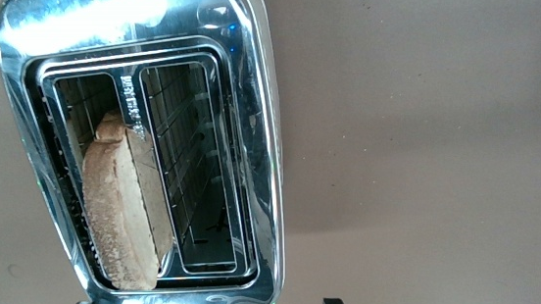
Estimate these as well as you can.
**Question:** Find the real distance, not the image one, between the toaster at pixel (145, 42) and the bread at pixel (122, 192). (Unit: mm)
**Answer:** ~80 mm

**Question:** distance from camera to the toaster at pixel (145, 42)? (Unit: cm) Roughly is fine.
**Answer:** ~20 cm

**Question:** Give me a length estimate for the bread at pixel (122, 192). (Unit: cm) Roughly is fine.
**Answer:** ~11 cm

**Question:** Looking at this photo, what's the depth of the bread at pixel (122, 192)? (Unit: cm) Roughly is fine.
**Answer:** ~20 cm

